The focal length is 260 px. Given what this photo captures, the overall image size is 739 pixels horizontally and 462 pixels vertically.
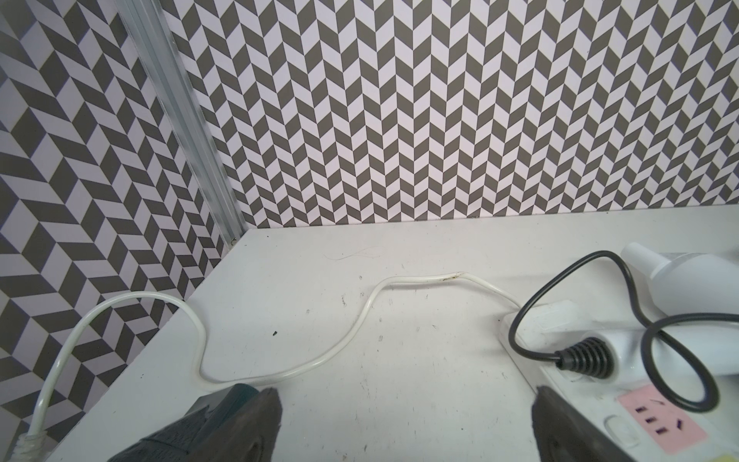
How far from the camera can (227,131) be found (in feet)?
1.34

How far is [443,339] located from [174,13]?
50.3 centimetres

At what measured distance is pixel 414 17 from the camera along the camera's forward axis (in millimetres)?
345

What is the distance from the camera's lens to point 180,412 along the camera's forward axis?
213mm

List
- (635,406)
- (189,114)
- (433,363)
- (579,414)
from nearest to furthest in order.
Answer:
(579,414) → (635,406) → (433,363) → (189,114)

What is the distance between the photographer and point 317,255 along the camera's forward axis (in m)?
0.39

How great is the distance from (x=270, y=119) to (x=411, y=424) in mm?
427

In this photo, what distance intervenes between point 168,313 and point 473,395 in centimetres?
39.4

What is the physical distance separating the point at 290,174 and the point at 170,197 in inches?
6.68

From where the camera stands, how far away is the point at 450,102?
397 mm

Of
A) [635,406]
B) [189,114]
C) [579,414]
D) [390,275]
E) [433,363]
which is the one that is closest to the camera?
[579,414]

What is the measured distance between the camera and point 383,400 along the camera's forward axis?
0.21m

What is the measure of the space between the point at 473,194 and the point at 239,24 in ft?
1.38

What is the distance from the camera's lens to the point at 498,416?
0.650 ft

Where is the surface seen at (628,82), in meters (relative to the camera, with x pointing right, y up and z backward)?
(0.359, 0.239, -0.392)

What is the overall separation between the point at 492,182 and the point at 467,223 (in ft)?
0.29

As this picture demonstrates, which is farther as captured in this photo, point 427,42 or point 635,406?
point 427,42

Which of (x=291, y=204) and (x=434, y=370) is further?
(x=291, y=204)

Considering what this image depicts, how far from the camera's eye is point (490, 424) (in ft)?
0.64

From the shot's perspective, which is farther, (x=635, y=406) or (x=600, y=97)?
(x=600, y=97)

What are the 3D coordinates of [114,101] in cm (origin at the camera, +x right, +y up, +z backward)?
(-31.9, 15.8, -29.6)

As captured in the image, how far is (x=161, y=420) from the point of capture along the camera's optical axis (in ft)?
0.68

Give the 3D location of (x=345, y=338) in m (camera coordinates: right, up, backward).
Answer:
(-0.046, -0.086, -0.259)
